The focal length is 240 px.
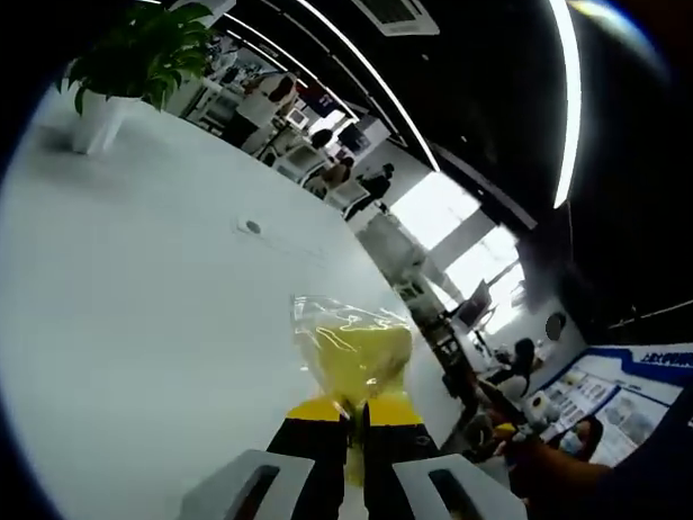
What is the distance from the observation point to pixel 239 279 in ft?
1.166

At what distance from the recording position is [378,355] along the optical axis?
0.113 metres

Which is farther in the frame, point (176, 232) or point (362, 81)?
point (362, 81)

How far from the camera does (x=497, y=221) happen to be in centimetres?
389.7

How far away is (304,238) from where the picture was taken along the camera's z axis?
2.218ft

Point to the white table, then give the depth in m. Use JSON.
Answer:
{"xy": [154, 319], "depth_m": 0.194}

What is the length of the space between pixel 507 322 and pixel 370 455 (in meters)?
4.313

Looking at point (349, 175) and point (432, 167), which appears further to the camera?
point (432, 167)

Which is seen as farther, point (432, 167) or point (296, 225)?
point (432, 167)

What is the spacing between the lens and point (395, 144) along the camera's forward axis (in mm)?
5461

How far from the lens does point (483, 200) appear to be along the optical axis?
412.8 centimetres

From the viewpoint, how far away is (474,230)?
13.582ft

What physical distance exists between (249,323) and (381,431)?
28.4cm

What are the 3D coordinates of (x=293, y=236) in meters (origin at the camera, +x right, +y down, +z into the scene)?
(-0.142, -0.063, 0.625)

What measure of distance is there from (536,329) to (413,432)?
442.2 centimetres

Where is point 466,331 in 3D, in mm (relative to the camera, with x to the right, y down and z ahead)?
(592, 344, 1033)

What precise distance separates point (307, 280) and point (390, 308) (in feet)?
1.313

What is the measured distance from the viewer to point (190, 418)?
152 mm
